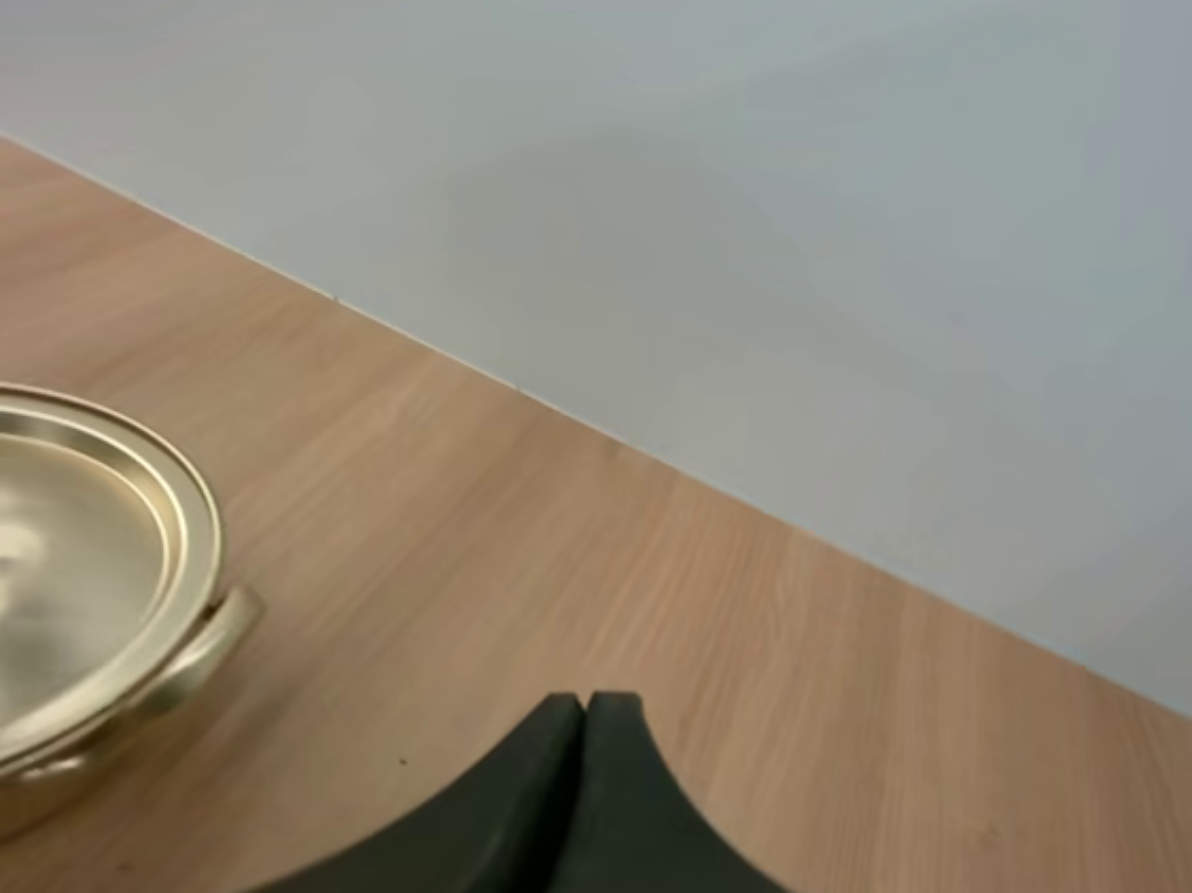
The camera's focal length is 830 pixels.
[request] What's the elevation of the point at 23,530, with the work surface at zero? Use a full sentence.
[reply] Relative to the work surface, the height of the point at 23,530 is 2.7 inches.
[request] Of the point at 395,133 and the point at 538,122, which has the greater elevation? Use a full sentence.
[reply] The one that's higher is the point at 538,122.
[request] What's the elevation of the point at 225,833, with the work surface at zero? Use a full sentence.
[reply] Measured up from the work surface, the point at 225,833 is at 0.0 inches.
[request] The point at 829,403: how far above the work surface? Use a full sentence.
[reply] Relative to the work surface, the height of the point at 829,403 is 3.6 inches.
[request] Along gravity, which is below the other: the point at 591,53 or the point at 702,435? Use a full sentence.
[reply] The one that's lower is the point at 702,435.
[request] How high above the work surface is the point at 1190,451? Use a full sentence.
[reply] Relative to the work surface, the height of the point at 1190,451 is 6.4 inches.
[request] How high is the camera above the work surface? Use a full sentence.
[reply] The camera is 12.6 inches above the work surface.
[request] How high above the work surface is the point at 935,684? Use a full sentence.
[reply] The point at 935,684 is 0.0 inches above the work surface.
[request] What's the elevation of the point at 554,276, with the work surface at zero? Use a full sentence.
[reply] Measured up from the work surface, the point at 554,276 is at 3.4 inches.
